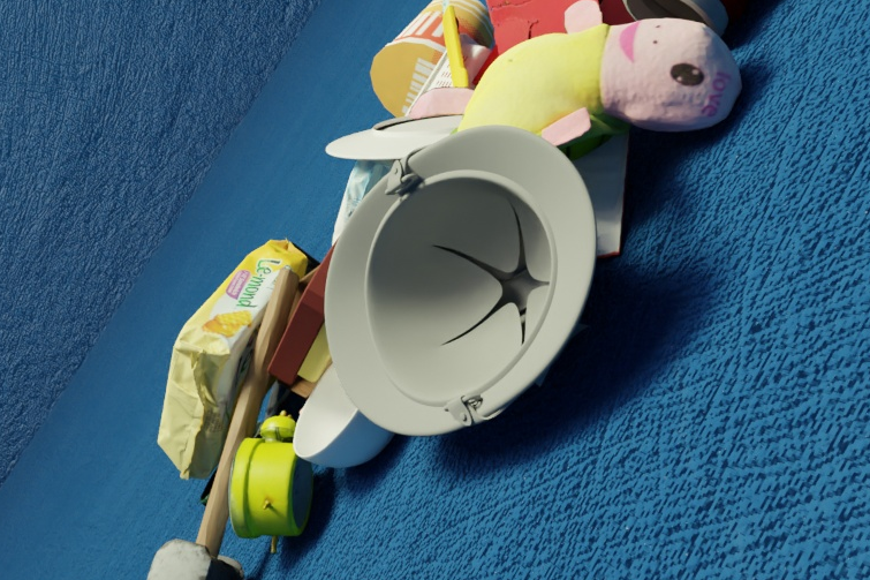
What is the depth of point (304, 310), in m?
0.857
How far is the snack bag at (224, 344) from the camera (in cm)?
107.2
